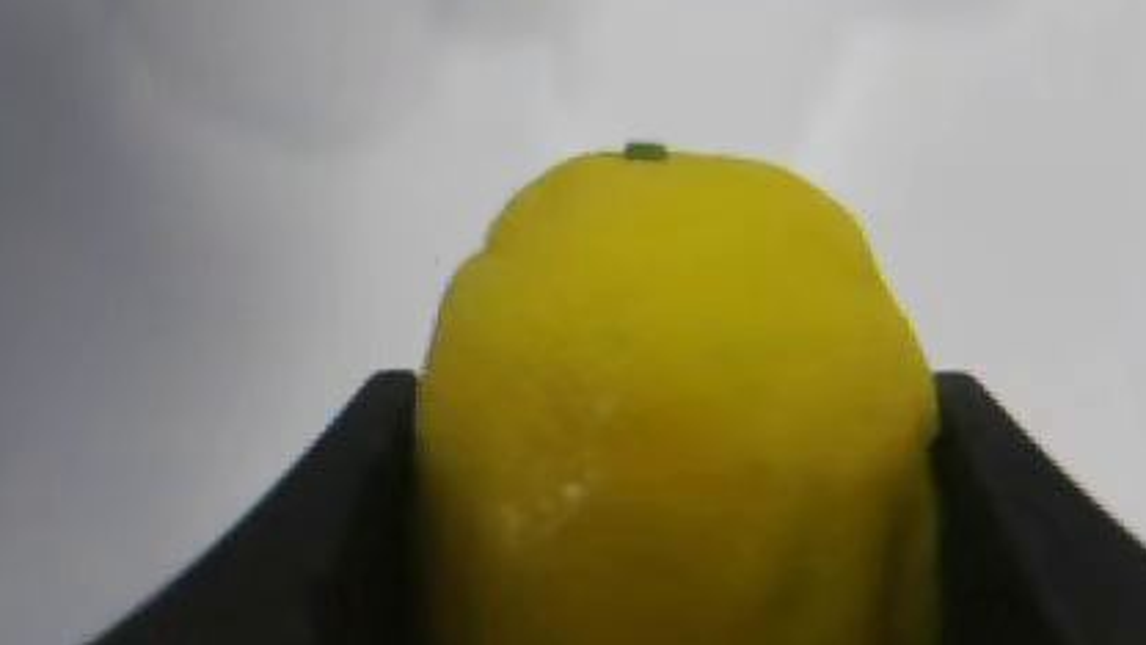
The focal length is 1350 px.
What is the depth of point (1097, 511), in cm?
9.3
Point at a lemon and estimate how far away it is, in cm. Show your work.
Position in the image: (681, 616)
Endpoints: (419, 517), (934, 521)
Span in the image = √((934 − 419)² + (521 − 517)²) = 515 px
True span ≈ 3.9 cm
Distance = focal length × true span ÷ span in the image = 1350 × 3.9 ÷ 515 = 10.2 cm
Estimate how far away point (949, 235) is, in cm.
20.4
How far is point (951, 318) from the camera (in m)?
0.204
